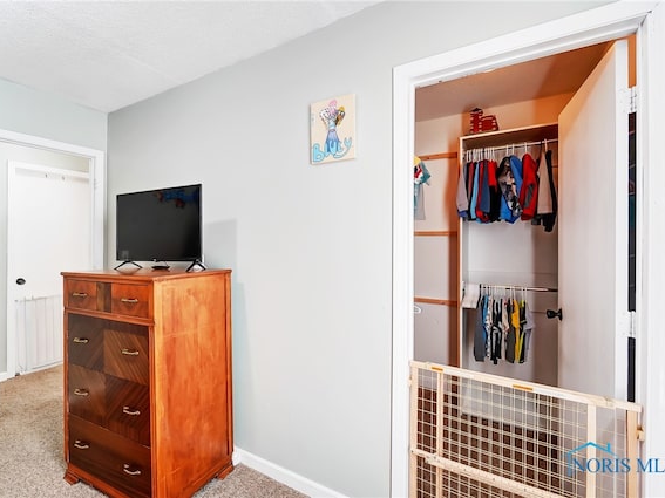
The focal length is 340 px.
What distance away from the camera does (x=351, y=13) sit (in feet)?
5.34

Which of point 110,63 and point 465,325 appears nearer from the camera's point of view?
point 110,63

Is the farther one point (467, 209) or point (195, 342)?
point (467, 209)

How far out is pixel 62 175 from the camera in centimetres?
353

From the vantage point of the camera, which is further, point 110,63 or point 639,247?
point 110,63

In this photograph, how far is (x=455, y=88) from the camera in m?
2.44

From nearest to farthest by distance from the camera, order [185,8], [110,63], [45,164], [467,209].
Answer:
1. [185,8]
2. [110,63]
3. [467,209]
4. [45,164]

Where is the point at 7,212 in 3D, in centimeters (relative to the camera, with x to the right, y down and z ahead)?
(-314, -35, 312)

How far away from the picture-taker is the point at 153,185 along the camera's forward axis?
2461mm

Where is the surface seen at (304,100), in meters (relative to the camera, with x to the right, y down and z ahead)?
(-0.15, -0.79, 1.79)

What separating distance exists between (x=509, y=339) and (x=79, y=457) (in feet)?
9.17

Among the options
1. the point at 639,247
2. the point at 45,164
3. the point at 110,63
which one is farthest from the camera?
the point at 45,164

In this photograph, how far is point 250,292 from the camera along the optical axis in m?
1.99

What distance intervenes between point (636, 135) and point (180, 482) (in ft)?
7.81

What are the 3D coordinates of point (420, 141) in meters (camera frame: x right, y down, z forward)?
(0.78, -0.97, 3.07)

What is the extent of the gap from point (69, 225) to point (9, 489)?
2704mm

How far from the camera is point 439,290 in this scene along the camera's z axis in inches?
118

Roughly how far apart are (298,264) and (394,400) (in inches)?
31.7

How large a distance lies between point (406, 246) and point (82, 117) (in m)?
2.78

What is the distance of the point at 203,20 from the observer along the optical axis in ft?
5.38

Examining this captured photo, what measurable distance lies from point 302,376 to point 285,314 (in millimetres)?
341

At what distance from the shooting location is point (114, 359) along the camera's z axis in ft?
5.45

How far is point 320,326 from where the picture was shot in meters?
1.76
